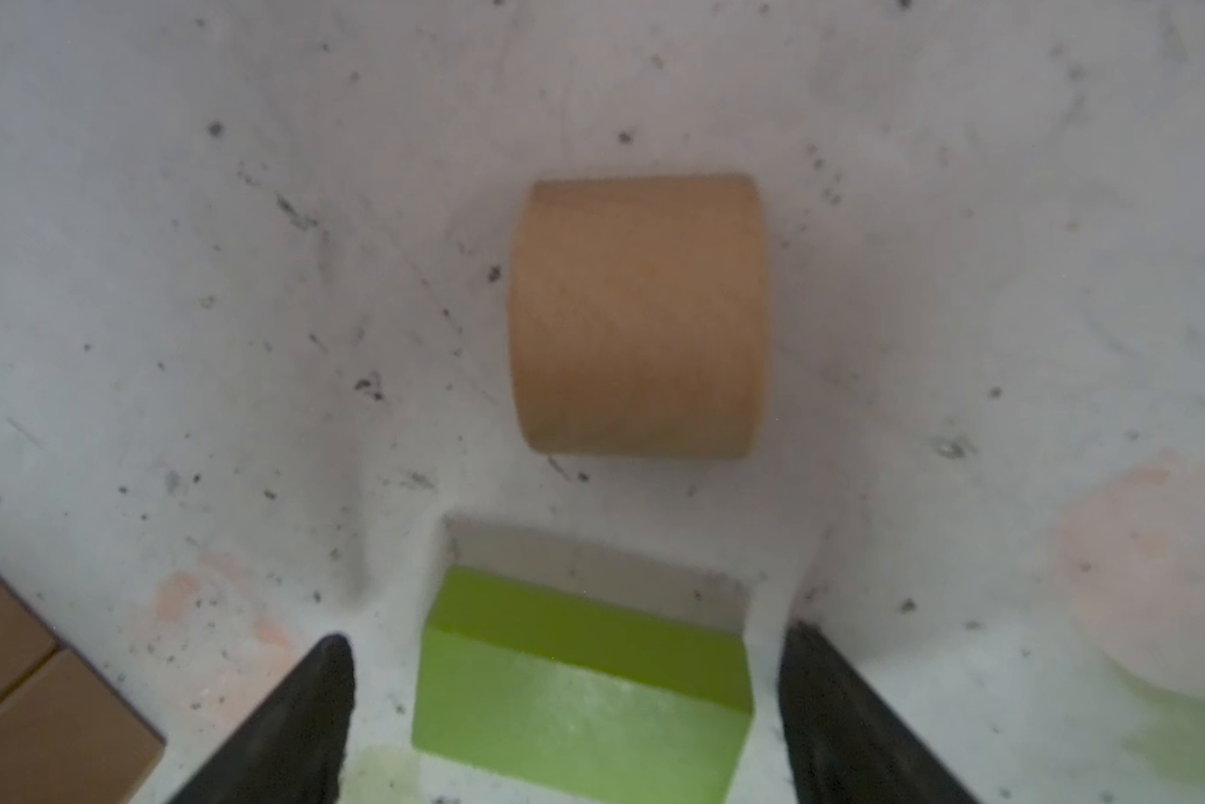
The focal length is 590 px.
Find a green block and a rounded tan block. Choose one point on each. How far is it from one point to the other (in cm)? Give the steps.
Green block: at (581, 697), depth ≈ 8.8 cm
Rounded tan block: at (640, 326), depth ≈ 6.6 cm
Offset across the image ≈ 5.2 cm
Depth offset = 8.8 − 6.6 = 2.2 cm
Straight-line distance = √(offset across the image² + depth offset²) = √(5.2² + 2.2²) = 5.6 cm
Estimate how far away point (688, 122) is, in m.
0.07
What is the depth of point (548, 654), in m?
0.09
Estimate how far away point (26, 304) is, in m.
0.10
